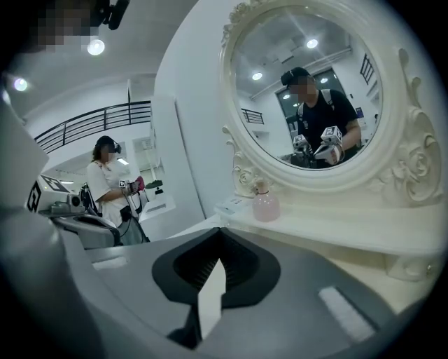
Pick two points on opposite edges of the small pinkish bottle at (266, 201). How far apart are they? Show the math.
Actual span ≈ 6.6 cm
Endpoints: (253, 201), (278, 201)
Span in the image = 278 - 253 = 25 px
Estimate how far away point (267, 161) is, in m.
0.32
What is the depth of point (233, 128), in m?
0.39
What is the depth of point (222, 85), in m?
0.35
